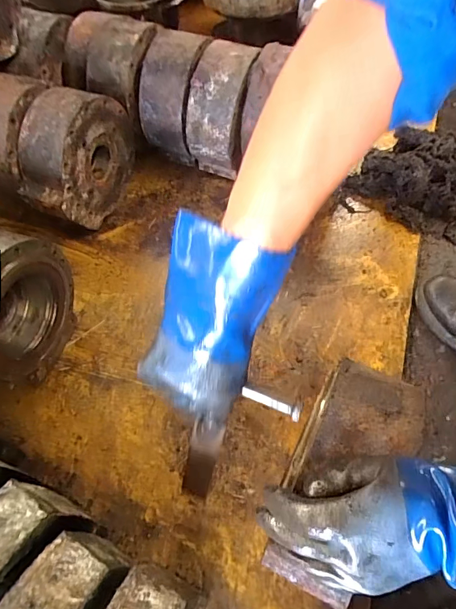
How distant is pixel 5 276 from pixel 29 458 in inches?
10.23

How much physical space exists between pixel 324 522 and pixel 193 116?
664mm

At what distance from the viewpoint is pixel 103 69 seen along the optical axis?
71.9 cm

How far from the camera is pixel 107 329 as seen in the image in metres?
0.678

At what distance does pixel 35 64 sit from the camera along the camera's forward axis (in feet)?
2.473

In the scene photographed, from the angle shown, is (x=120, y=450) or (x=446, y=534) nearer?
(x=446, y=534)

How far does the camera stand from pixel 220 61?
0.695 meters

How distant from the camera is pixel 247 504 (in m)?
0.533

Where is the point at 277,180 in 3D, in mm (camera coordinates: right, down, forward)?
(35, -87, 281)

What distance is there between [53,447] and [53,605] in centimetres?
26.4

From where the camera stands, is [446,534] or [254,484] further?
[254,484]

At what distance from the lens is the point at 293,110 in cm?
25.9

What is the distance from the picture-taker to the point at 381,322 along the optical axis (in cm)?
67.1

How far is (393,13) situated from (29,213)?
0.772 meters

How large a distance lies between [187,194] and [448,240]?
528 mm

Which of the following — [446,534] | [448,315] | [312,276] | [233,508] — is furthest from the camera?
[312,276]

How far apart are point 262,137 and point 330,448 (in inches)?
10.62

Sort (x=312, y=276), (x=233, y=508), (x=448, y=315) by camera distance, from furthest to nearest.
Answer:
1. (x=312, y=276)
2. (x=448, y=315)
3. (x=233, y=508)

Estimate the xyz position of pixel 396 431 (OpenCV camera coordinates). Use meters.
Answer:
(0.155, 0.117, 0.367)

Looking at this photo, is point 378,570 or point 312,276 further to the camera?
point 312,276

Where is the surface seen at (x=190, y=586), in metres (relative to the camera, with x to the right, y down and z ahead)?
(-0.046, 0.344, 0.487)

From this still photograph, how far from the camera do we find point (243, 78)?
26.83 inches

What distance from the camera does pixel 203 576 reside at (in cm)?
49.4
